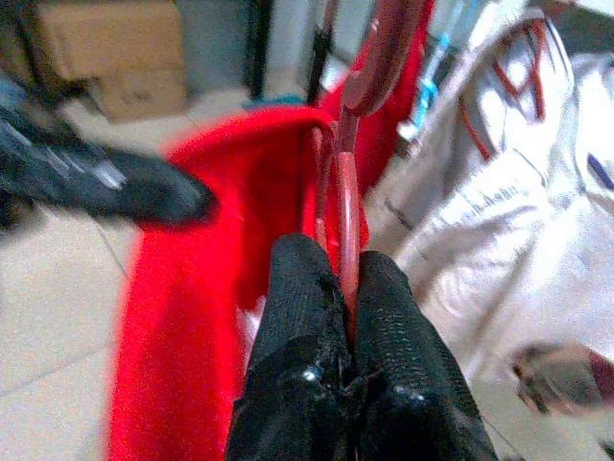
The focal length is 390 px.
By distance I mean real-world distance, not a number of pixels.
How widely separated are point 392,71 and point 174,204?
0.098 meters

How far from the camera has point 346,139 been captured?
0.097m

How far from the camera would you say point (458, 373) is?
0.203ft

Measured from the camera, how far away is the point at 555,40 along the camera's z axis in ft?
1.288

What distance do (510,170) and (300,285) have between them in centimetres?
33.1

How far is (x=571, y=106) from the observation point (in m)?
0.369

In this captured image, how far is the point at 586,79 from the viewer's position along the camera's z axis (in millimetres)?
382

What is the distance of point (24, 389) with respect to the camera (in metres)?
0.790

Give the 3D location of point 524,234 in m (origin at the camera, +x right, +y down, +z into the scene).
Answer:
(0.205, 0.007, 0.363)

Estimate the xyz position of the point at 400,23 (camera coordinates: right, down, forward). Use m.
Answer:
(0.016, -0.033, 0.063)

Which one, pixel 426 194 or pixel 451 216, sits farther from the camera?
pixel 426 194

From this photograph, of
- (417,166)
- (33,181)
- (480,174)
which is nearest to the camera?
(33,181)

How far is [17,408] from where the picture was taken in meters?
0.765

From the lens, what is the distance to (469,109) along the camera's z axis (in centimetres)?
46.0

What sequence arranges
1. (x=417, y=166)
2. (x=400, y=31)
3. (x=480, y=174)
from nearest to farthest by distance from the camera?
1. (x=400, y=31)
2. (x=480, y=174)
3. (x=417, y=166)

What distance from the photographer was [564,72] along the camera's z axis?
37.5 centimetres

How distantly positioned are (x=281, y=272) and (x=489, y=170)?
33.0 centimetres

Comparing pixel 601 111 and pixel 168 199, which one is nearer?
pixel 168 199

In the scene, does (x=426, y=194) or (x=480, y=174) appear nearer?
(x=480, y=174)

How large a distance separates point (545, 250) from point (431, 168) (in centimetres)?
16.7

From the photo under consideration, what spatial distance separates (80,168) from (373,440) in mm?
123

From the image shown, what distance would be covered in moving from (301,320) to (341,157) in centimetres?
5.0

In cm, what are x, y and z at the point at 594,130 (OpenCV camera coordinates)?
(29.6, -10.0, 39.5)
